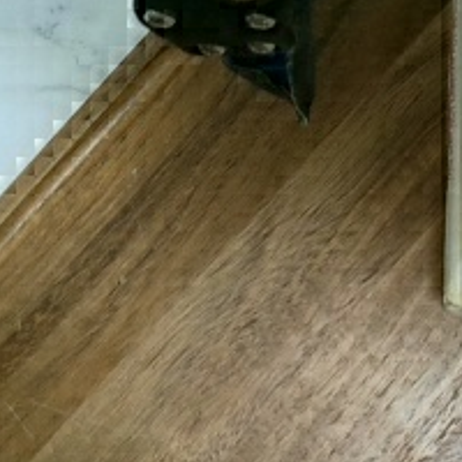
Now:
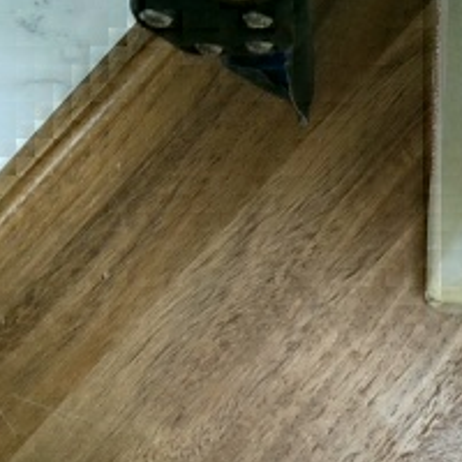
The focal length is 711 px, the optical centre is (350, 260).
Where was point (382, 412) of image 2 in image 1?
[399, 417]
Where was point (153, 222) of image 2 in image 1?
[169, 227]
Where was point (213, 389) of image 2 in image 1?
[230, 393]
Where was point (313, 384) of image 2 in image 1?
[329, 389]
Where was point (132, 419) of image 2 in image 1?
[149, 424]
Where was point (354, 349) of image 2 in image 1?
[371, 354]
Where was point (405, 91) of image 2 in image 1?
[420, 94]
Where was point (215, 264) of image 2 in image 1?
[232, 269]
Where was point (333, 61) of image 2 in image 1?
[349, 65]
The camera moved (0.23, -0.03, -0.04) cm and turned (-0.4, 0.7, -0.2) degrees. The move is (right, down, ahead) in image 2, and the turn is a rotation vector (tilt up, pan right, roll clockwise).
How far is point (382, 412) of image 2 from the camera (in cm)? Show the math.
Same point in image 1: (399, 417)
Lens distortion: small
Without the rotation = (399, 417) rotated by (0.4, -0.7, 0.2) degrees = (390, 412)
Shift in x = 390 − 382 = 8 px, too small to triangulate
Depth ≈ 20.8 cm
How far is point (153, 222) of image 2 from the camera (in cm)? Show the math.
Same point in image 1: (169, 227)
Lens distortion: small
Without the rotation = (169, 227) rotated by (0.4, -0.7, 0.2) degrees = (160, 221)
Shift in x = 160 − 153 = 7 px, too small to triangulate
Depth ≈ 22.1 cm
